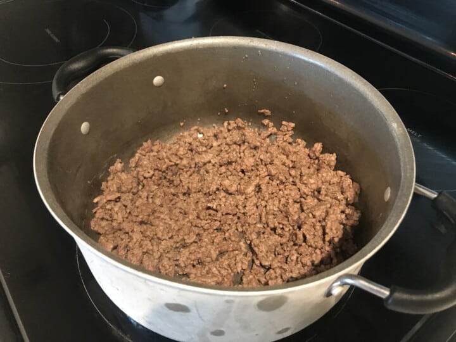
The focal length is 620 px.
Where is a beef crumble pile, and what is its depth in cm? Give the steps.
Location: (230, 206)
Endpoints: (97, 206), (359, 211)
Span in the image = sqrt((359 - 97)**2 + (211 - 206)**2) = 262 px
Physical span ~ 24.4 cm
Distance = focal length * physical span / span in the image = 620 * 24.4 / 262 = 57.7 cm
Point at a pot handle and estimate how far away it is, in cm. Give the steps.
Location: (83, 67)
Endpoints: (52, 87), (128, 47)
Span in the image = sqrt((128 - 52)**2 + (87 - 47)**2) = 86 px
Physical span ~ 7.8 cm
Distance = focal length * physical span / span in the image = 620 * 7.8 / 86 = 56.2 cm
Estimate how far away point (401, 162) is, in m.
0.486
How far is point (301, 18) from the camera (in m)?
0.711
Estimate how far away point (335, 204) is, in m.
0.575
